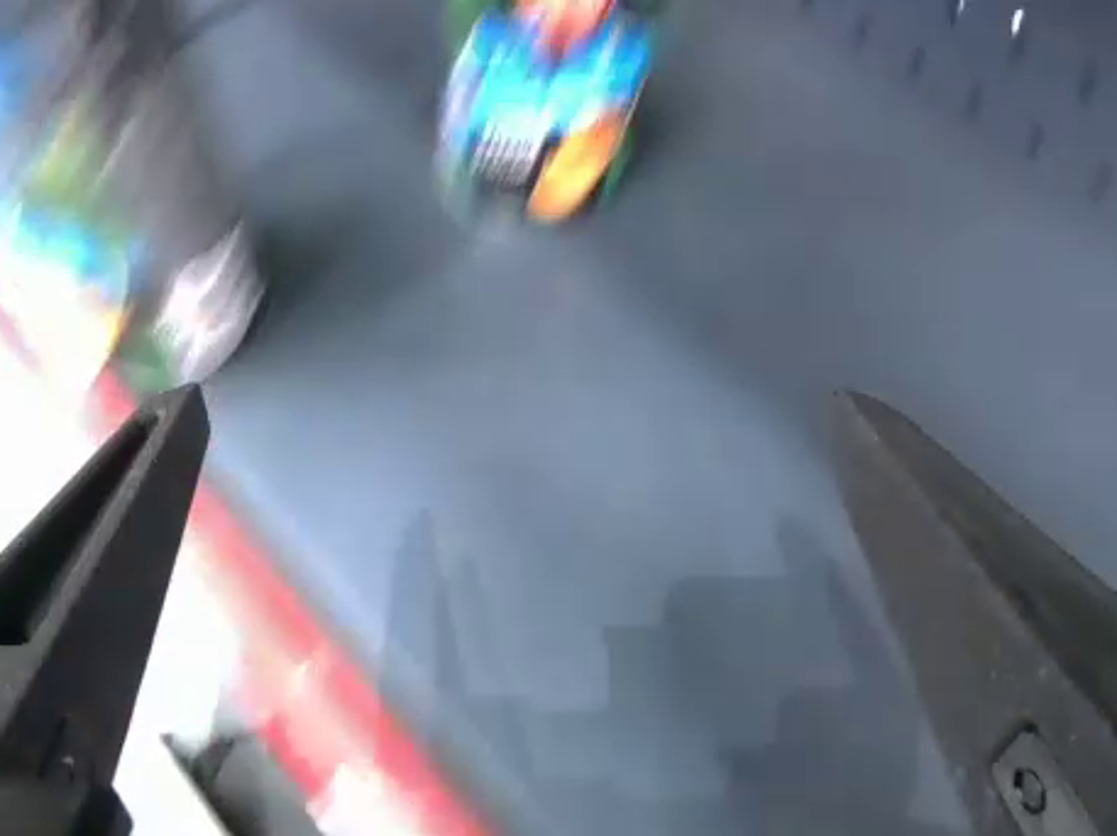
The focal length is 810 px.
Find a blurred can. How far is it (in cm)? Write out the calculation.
Location: (543, 111)
Opposite edges: (440, 106), (633, 113)
Size in pixels = √((633 - 440)² + (113 - 106)²) = 193 px
Actual size ≈ 6.2 cm
Depth = focal length × actual size / size in pixels = 810 × 6.2 / 193 = 26.0 cm
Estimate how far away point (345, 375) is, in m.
0.242
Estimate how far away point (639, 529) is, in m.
0.223
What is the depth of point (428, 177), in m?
0.279
